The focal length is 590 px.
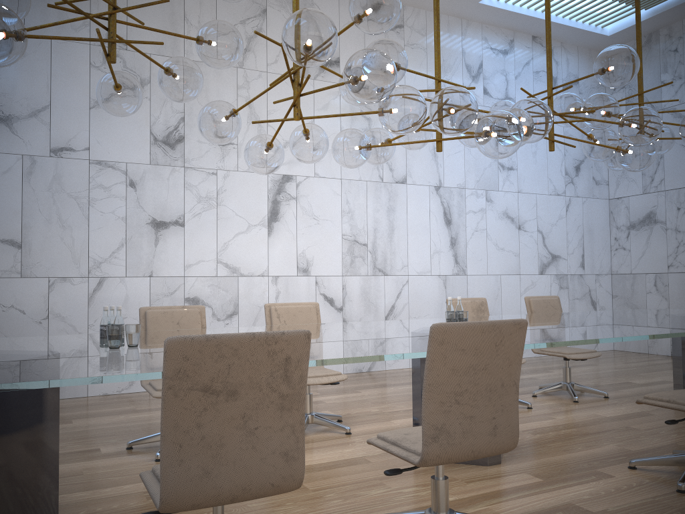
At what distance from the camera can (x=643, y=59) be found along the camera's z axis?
30.7ft

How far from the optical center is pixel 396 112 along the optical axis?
131 inches

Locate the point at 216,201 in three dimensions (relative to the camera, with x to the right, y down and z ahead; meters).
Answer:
(-1.47, -0.65, 6.92)

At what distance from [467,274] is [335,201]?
2.30 m

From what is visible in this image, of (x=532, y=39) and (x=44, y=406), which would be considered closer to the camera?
(x=44, y=406)

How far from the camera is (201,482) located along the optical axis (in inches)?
75.4

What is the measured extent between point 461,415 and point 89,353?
1.73m

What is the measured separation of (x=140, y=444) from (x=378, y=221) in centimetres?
447

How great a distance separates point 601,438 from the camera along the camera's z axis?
4337 millimetres

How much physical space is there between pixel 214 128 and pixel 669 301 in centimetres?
788

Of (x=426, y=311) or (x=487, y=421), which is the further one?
(x=426, y=311)

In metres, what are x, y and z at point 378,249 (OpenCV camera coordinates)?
(0.48, -0.10, 7.87)

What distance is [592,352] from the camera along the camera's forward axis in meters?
5.86

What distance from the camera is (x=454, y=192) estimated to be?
847cm

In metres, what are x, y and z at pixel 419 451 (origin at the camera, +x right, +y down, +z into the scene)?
(0.32, 0.80, 2.44)

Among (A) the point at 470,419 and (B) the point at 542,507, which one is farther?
(B) the point at 542,507

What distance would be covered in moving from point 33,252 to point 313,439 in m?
3.64

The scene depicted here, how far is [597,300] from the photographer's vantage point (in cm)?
967

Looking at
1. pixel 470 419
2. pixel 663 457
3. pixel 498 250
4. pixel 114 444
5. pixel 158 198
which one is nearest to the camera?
pixel 470 419

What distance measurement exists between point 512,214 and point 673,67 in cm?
327

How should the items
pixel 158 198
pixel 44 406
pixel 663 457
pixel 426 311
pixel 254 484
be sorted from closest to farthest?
1. pixel 254 484
2. pixel 44 406
3. pixel 663 457
4. pixel 158 198
5. pixel 426 311

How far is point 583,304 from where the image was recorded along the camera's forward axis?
9.53m

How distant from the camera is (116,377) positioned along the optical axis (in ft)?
6.90
